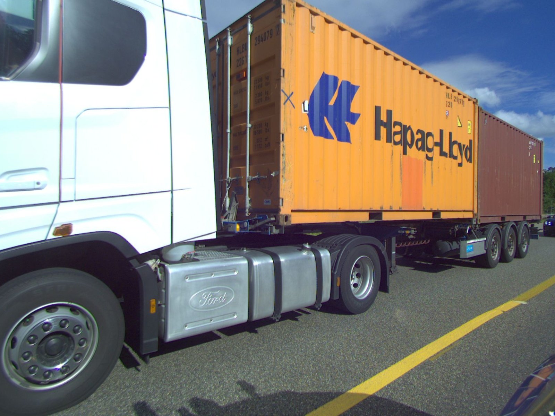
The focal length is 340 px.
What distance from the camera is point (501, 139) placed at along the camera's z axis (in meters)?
8.84

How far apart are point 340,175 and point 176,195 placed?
7.71ft

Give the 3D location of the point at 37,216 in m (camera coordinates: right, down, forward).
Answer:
(-1.63, 0.05, 2.28)

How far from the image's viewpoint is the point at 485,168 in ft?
26.7

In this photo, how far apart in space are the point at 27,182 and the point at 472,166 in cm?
804

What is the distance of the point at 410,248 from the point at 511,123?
4.37 metres

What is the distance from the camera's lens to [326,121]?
4.34 meters

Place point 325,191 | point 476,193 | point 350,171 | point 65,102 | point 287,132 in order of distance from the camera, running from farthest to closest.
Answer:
point 476,193 > point 350,171 > point 325,191 > point 287,132 > point 65,102

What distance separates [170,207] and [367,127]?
323cm

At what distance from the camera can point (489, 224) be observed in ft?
28.3

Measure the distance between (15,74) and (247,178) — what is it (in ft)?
8.83

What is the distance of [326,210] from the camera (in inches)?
174

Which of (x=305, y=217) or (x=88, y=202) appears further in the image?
(x=305, y=217)

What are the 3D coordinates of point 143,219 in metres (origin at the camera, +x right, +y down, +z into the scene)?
(-1.11, 0.09, 2.80)

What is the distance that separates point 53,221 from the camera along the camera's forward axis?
7.69 feet

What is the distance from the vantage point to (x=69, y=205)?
2454 millimetres

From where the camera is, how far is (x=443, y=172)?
672cm

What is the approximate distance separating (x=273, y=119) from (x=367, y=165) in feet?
5.49

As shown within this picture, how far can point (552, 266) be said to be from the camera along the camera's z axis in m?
8.95

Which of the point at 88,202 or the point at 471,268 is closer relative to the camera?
the point at 88,202

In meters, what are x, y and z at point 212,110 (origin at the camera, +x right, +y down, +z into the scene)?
(-0.60, -0.87, 3.16)

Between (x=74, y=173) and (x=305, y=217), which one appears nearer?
(x=74, y=173)

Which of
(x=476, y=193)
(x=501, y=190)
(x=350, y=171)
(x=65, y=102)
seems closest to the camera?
(x=65, y=102)
